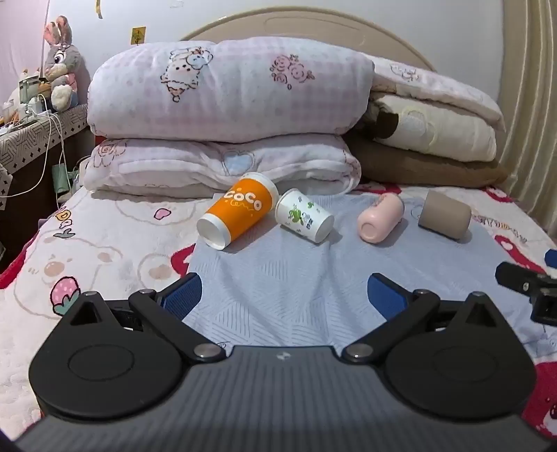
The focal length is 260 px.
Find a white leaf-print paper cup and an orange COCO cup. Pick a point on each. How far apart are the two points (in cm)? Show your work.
White leaf-print paper cup: at (296, 212), depth: about 40.3 cm
Orange COCO cup: at (254, 195), depth: about 41.7 cm
Gap in the image plane: about 7.3 cm
Depth gap = 41.7 - 40.3 = 1.4 cm
Distance = sqrt(gap in the image plane^2 + depth gap^2) = sqrt(7.3^2 + 1.4^2) = 7.4 cm
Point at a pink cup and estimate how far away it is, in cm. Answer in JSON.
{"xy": [379, 218], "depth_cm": 40.1}
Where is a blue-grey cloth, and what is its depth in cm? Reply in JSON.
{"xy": [275, 288], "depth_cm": 33.3}
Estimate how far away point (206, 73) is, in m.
0.423
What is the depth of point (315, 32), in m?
0.818
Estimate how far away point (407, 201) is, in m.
0.563
